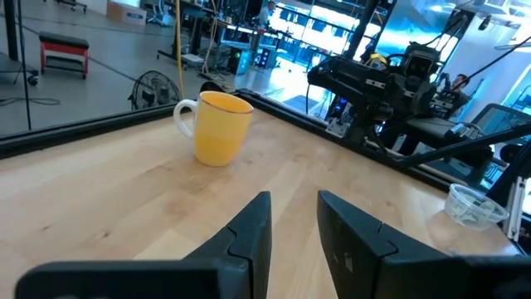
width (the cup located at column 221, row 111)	121 mm
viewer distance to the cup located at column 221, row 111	384 mm
